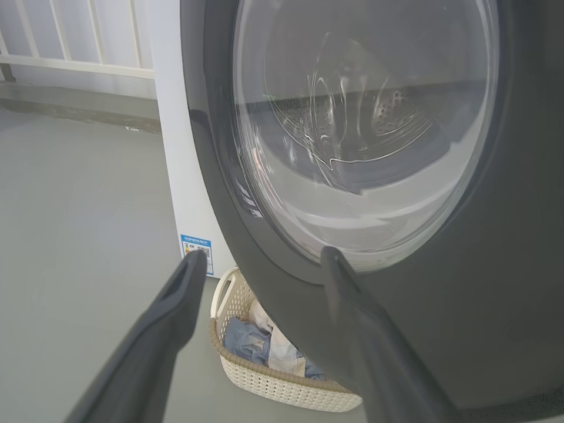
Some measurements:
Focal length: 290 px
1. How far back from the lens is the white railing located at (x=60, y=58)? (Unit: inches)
39.7 inches
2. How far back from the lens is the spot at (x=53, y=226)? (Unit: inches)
27.6 inches
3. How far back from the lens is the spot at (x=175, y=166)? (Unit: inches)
18.6 inches
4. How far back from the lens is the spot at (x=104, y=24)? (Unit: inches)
36.4 inches
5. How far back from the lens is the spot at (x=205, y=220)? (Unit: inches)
20.8 inches
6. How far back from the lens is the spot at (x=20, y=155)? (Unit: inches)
36.2 inches
